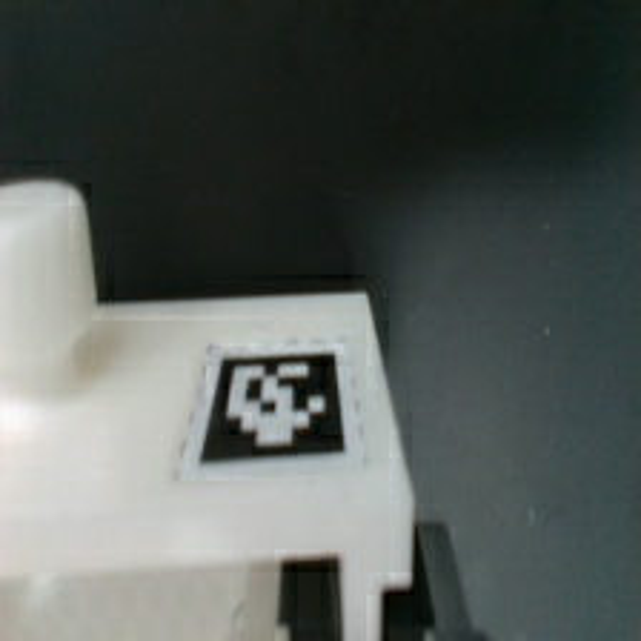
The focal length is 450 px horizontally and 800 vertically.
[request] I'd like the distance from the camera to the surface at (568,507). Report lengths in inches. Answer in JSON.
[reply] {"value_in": 4.5}
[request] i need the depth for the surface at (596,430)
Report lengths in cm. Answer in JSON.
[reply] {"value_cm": 11.0}
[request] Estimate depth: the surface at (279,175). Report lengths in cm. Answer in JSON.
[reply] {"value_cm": 9.5}
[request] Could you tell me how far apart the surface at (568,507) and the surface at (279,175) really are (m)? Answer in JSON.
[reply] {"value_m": 0.085}
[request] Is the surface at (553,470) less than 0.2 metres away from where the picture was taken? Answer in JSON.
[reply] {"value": true}
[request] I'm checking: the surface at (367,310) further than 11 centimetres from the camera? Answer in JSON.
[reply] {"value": false}
